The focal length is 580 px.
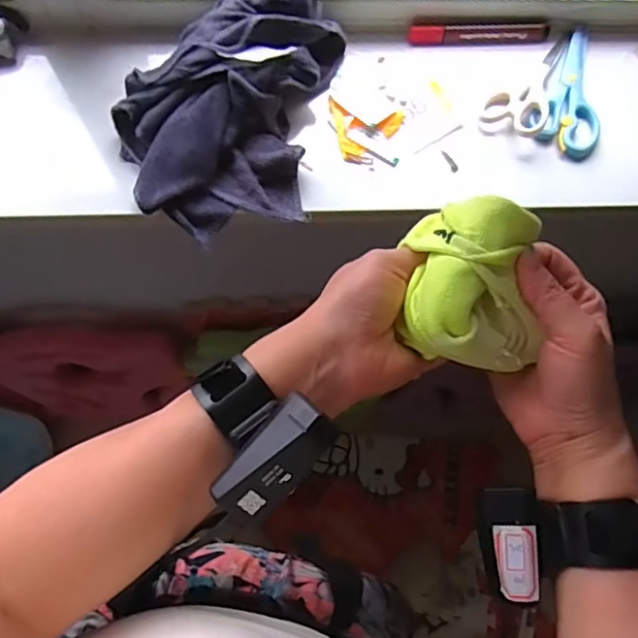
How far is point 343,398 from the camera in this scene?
0.337 metres

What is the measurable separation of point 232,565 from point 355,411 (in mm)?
968

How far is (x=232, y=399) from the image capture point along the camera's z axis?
0.316 metres

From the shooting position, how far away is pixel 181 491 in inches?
11.82

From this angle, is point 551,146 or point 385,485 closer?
point 551,146

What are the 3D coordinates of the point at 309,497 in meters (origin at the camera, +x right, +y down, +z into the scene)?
(-0.021, 0.419, 1.333)

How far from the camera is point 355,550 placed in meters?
1.315

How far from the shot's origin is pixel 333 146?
0.517 m

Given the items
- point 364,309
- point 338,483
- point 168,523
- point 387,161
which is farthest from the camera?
point 338,483

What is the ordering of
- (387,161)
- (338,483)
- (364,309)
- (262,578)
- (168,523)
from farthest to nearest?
1. (338,483)
2. (387,161)
3. (262,578)
4. (364,309)
5. (168,523)

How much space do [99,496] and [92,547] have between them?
2.5 centimetres

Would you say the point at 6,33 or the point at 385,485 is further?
the point at 385,485

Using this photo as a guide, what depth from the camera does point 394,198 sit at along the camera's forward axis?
0.503 meters

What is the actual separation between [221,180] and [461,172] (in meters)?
0.207

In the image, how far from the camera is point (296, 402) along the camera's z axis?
296 mm

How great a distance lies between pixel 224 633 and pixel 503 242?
0.263 metres

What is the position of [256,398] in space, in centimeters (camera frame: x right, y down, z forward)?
(-3.5, 4.4, 31.9)

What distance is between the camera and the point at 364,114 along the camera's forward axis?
0.515 m

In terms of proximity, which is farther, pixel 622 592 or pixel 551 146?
pixel 551 146

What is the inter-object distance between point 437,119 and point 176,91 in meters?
0.225

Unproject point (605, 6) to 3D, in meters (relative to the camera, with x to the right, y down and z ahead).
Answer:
(0.261, -0.284, 0.555)

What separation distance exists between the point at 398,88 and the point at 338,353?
308 millimetres

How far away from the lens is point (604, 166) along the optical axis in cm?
52.2
